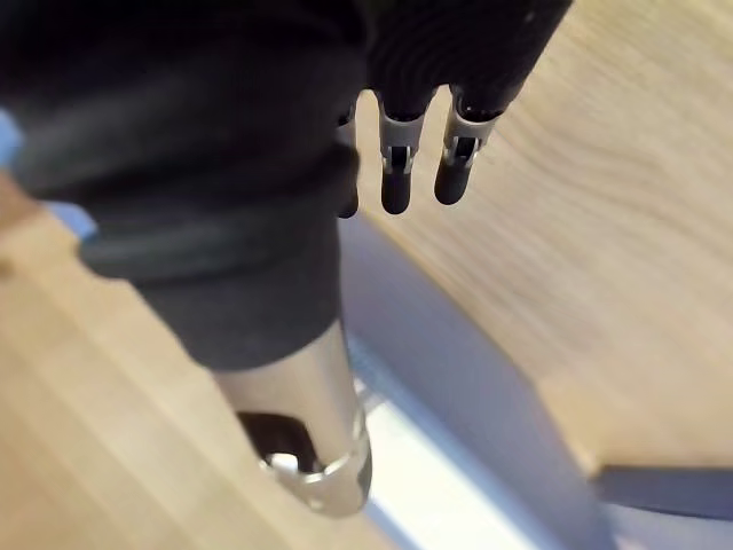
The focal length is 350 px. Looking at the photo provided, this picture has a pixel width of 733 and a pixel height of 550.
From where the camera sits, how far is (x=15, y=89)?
0.04 meters

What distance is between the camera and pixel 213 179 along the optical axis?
0.04 metres

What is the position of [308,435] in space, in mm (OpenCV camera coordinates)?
(-9, 28, 65)

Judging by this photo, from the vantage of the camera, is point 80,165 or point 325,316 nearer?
point 80,165

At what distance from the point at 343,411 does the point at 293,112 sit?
53mm

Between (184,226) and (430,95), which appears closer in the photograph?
(184,226)

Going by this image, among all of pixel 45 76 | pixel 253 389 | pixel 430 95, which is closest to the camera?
pixel 45 76

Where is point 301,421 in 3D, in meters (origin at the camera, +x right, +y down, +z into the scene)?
(-0.010, 0.024, 0.063)

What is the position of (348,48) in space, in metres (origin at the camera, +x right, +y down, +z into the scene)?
(-0.001, -0.030, 0.044)

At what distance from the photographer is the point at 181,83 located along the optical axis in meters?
0.04

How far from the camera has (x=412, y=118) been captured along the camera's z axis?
95 millimetres

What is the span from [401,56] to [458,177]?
0.09 meters

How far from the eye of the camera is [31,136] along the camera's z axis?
0.04 metres

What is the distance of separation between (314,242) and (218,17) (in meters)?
0.03

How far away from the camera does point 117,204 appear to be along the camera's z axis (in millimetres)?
42

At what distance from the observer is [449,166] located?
0.454ft

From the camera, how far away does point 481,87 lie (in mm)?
70

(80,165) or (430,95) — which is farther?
(430,95)

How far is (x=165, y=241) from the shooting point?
0.04m

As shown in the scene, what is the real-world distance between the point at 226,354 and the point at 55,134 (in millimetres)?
35

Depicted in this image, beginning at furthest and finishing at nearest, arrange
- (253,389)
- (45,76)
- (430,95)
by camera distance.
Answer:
(430,95) > (253,389) > (45,76)

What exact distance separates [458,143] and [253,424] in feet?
0.36

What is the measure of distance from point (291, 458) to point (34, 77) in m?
0.07
